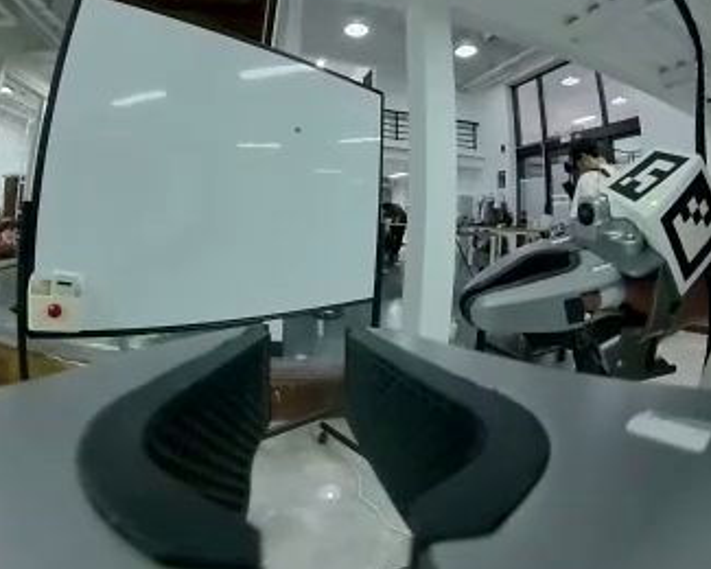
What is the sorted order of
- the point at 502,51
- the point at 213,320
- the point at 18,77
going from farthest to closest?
1. the point at 502,51
2. the point at 18,77
3. the point at 213,320

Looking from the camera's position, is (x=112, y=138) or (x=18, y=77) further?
(x=18, y=77)

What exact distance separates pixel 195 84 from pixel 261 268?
0.594m

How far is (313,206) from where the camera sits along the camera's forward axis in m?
1.117

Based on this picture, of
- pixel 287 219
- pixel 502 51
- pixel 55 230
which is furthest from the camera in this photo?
pixel 502 51

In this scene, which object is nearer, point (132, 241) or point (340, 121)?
point (132, 241)

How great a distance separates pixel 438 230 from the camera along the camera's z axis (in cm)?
193.7

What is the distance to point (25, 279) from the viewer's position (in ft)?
1.829

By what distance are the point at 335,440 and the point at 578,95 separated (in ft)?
25.891

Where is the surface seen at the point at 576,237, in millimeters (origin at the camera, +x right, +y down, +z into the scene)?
(190, -29, 265)

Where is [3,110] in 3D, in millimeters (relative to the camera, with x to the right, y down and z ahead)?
(-3882, -1565, 2063)

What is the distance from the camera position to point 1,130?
216.0 cm

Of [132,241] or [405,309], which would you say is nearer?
[132,241]

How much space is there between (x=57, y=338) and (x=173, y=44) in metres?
0.816

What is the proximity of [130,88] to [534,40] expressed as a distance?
2.986m

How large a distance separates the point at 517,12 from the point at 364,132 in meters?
2.036

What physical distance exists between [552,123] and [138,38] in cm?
843.7

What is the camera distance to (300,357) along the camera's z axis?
206.6cm

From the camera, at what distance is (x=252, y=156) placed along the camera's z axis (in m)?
0.908

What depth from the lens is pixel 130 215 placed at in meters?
0.707

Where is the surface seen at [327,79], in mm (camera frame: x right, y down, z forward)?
(-90, -738, 1041)

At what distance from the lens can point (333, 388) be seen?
6.418ft

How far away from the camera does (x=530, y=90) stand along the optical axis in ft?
21.291
